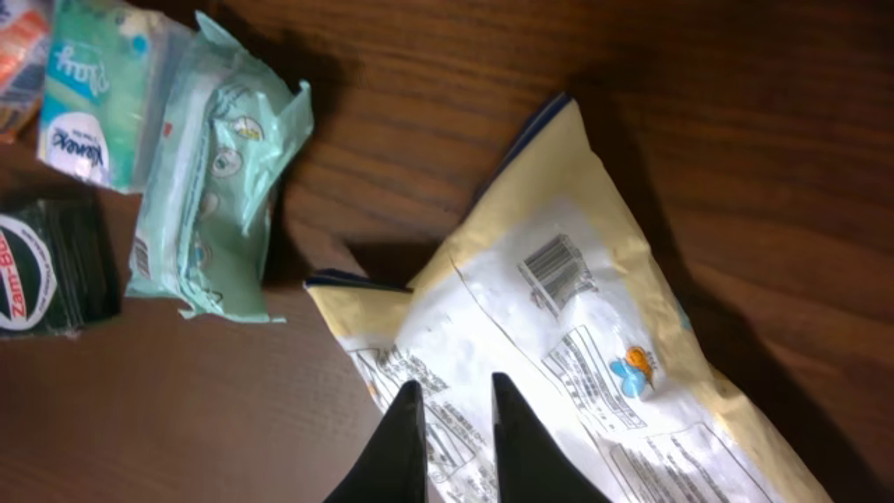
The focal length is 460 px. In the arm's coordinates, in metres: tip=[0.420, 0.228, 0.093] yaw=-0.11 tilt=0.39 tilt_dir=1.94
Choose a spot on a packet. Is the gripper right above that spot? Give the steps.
Packet: at (541, 305)
Going straight down, the gripper lands at: (479, 331)
Offset right in the image ≈ 0.021 m
Offset up in the image ≈ 0.010 m
Image right, in the arm's axes = (cos(yaw), sin(yaw)) = (cos(-0.11), sin(-0.11)) = (0.994, -0.110)
Image up, in the arm's axes = (-sin(yaw), cos(yaw)) = (0.110, 0.994)
Move = offset right × image right + offset up × image up = 0.021 × (0.994, -0.110) + 0.010 × (0.110, 0.994) = (0.022, 0.008) m
New position = tip + move = (0.420, 0.228) + (0.022, 0.008) = (0.442, 0.236) m
Length of the move = √(0.022² + 0.008²) = 0.023 m
Lined up (within 0.02 m)? 0.023 ≥ 0.02, so no
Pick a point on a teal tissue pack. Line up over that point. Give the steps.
Teal tissue pack: at (238, 119)
Going straight down, the gripper lands at: (479, 331)
Offset right in the image ≈ -0.086 m
Offset up in the image ≈ 0.075 m
Image right, in the arm's axes = (cos(yaw), sin(yaw)) = (cos(-0.11), sin(-0.11)) = (0.994, -0.110)
Image up, in the arm's axes = (-sin(yaw), cos(yaw)) = (0.110, 0.994)
Move = offset right × image right + offset up × image up = -0.086 × (0.994, -0.110) + 0.075 × (0.110, 0.994) = (-0.077, 0.084) m
New position = tip + move = (0.420, 0.228) + (-0.077, 0.084) = (0.343, 0.312) m
Length of the move = √((-0.077)² + 0.084²) = 0.114 m
Lined up before moving (within 0.02 m)? 0.114 ≥ 0.02, so no
